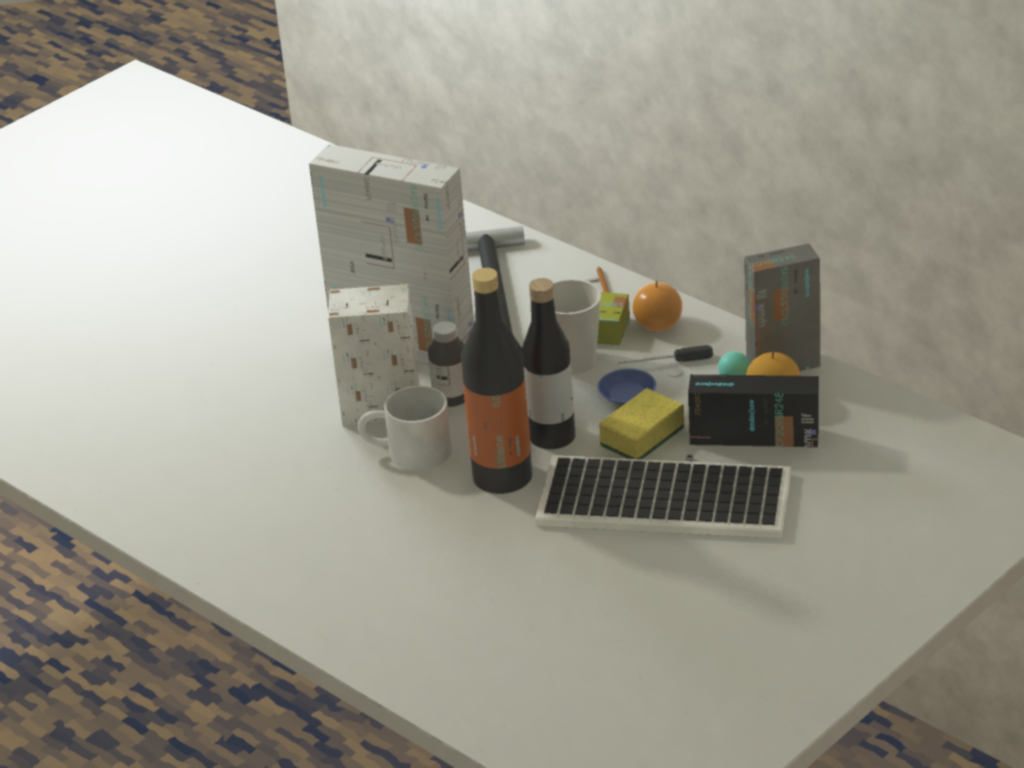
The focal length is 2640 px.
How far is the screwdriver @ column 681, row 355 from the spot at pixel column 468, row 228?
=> 0.47 m
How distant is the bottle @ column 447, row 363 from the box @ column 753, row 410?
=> 0.41 m
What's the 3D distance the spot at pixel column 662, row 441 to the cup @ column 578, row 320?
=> 0.21 m
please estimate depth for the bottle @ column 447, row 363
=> 3.42 m
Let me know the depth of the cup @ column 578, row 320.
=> 3.44 m
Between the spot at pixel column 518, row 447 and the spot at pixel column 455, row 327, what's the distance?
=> 0.23 m
